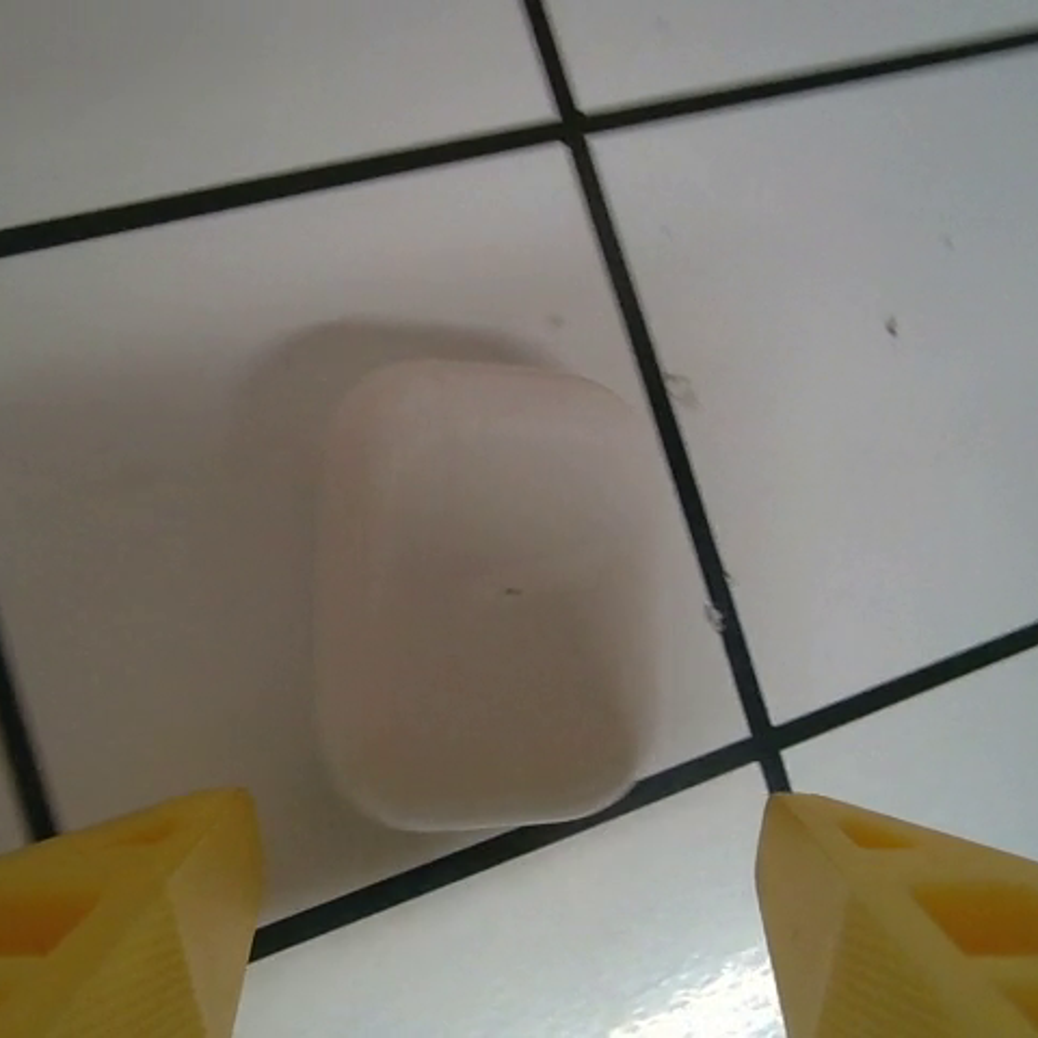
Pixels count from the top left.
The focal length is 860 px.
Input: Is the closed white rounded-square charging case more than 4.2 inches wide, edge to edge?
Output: no
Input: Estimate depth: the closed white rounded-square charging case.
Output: around 4.2 inches
